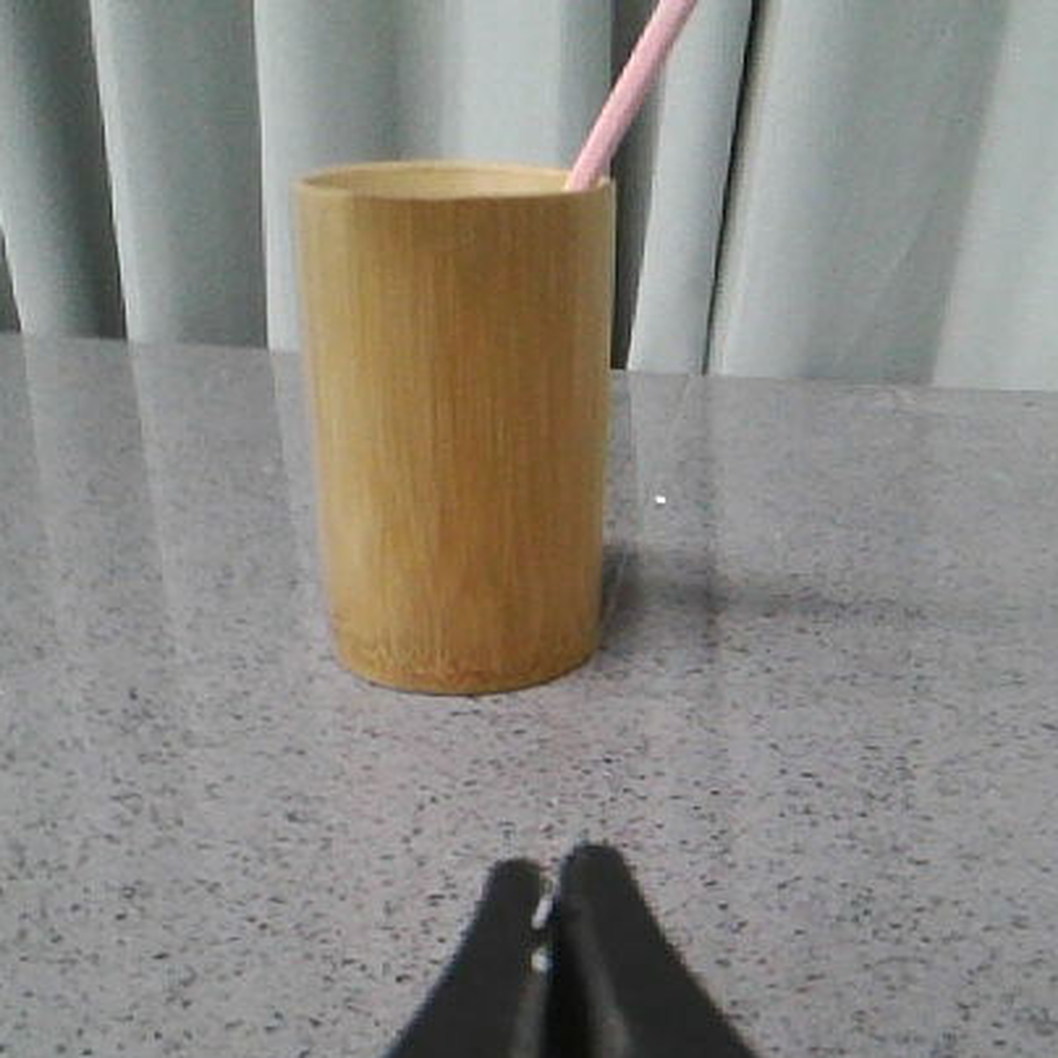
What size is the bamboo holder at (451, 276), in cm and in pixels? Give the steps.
Physical span ≈ 14.8 cm
Opposite edges: (454, 163), (454, 692)
Span in pixels = 692 - 163 = 529 px
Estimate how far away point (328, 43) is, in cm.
65.6
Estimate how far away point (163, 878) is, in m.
0.271
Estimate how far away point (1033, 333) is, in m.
0.661
